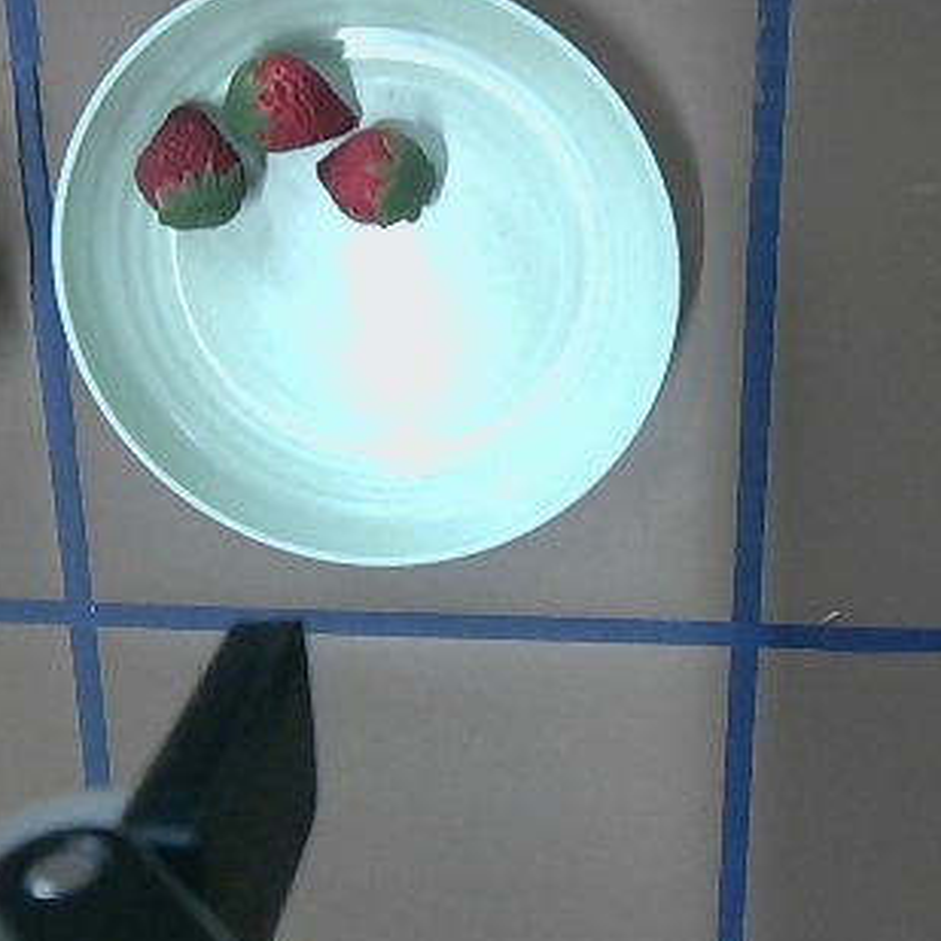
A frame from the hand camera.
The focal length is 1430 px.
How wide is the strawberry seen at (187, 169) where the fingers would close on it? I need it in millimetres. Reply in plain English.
For the strawberry seen at (187, 169), the width is 28 millimetres.
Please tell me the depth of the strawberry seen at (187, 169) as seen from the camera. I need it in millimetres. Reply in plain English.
The camera is separated from the strawberry seen at (187, 169) by 428 millimetres.
